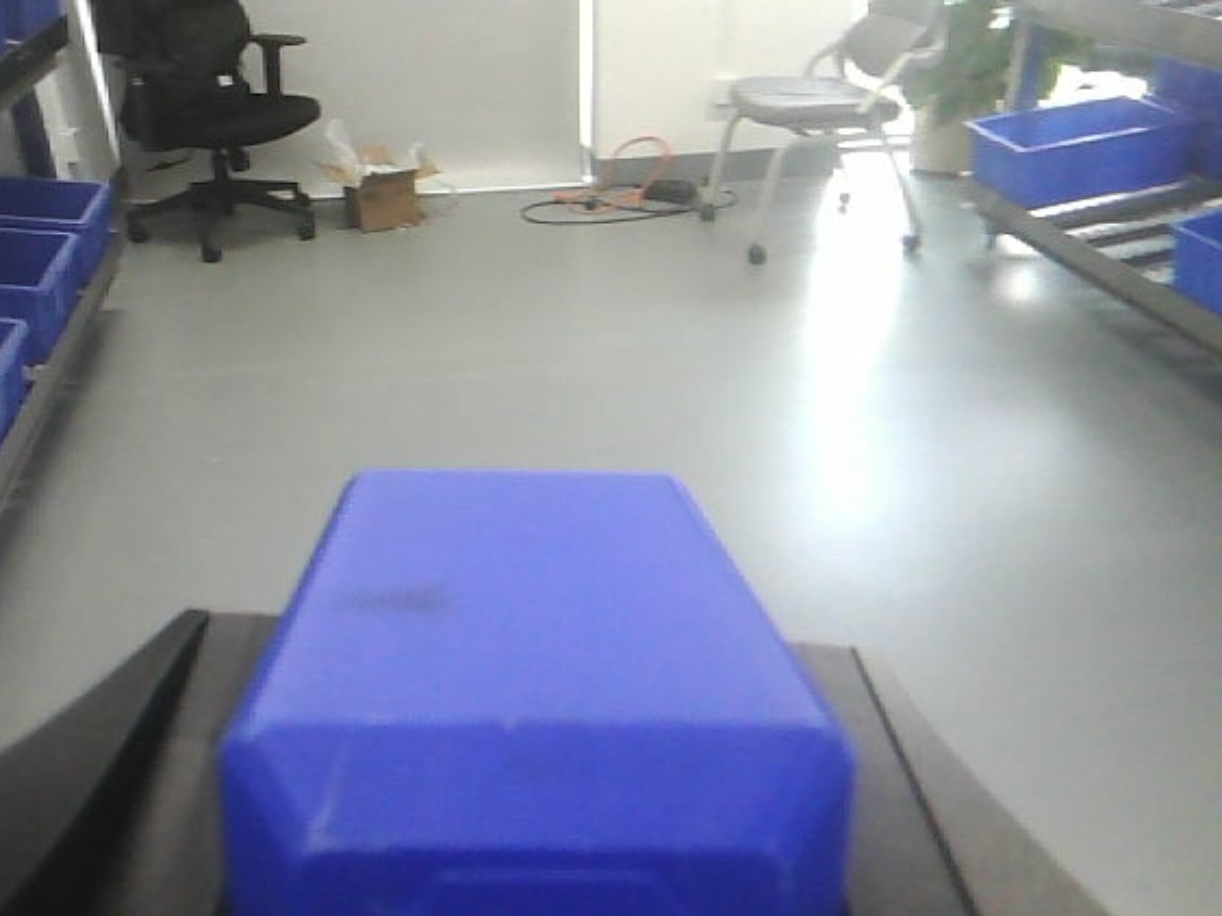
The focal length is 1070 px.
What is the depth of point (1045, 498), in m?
2.023
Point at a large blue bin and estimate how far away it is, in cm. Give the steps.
Position in the image: (539, 769)
Endpoints: (222, 756), (849, 756)
Apparent size = 849 - 222 = 627 px
Real size ≈ 4.2 cm
Depth = focal length × real size / apparent size = 1070 × 4.2 / 627 = 7.2 cm
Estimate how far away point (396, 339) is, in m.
2.758
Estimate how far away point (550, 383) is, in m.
2.519
